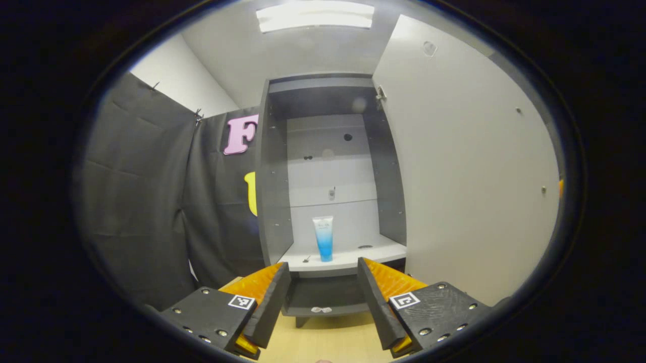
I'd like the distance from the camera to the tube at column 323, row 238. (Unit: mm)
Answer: It's about 410 mm away.
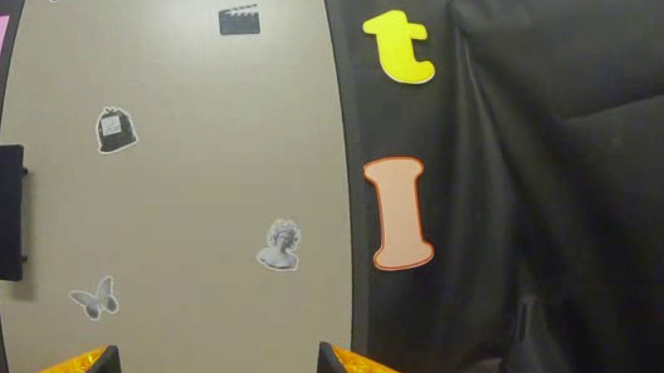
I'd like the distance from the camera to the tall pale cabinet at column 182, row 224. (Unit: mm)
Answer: It's about 343 mm away.
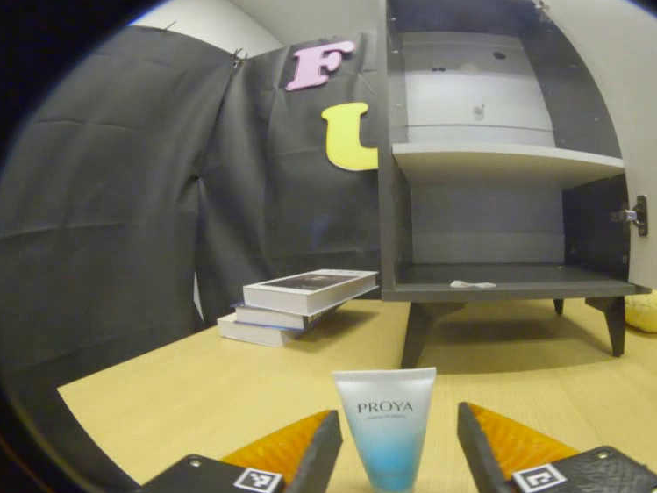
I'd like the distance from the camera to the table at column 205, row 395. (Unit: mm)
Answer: It's about 335 mm away.
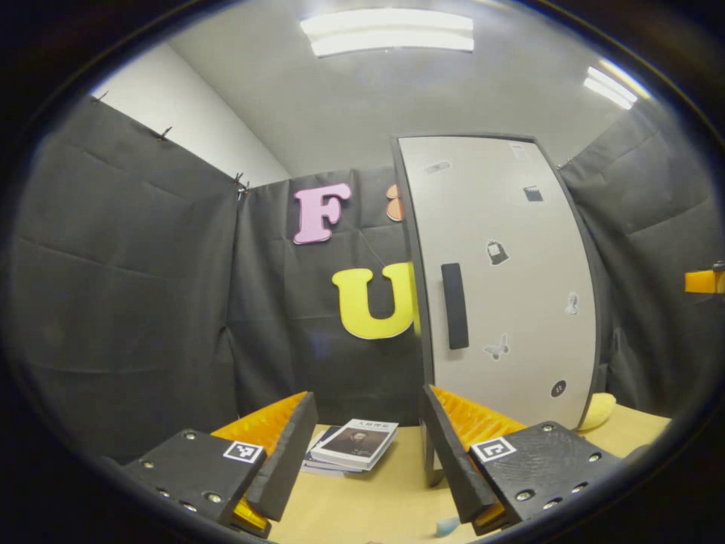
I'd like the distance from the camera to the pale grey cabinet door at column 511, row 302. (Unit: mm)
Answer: It's about 375 mm away.
